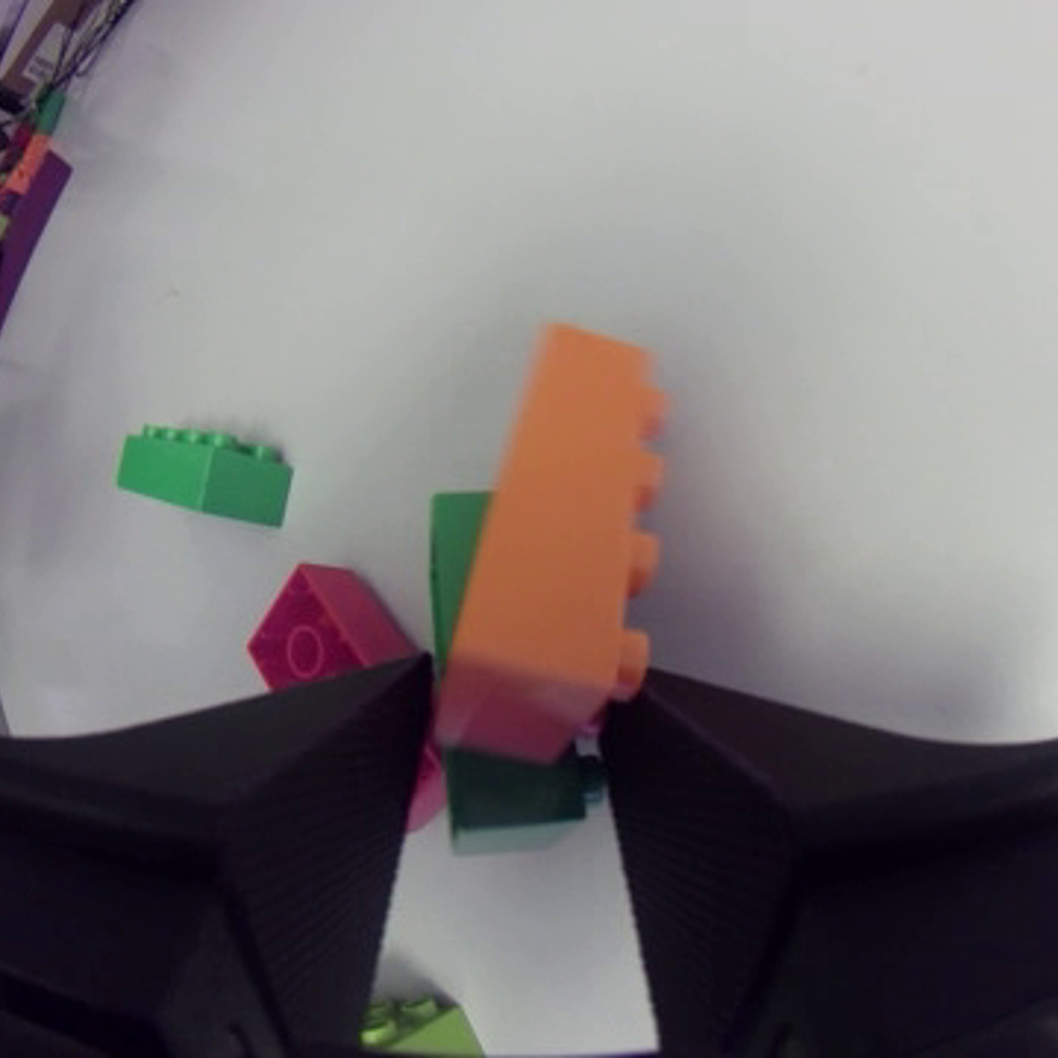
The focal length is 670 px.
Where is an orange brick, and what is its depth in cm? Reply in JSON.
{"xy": [551, 656], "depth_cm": 8.1}
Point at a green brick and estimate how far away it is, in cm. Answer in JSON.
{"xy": [189, 468], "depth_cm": 17.7}
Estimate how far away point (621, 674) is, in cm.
8.6
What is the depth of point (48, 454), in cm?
33.6
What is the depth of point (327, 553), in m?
0.185
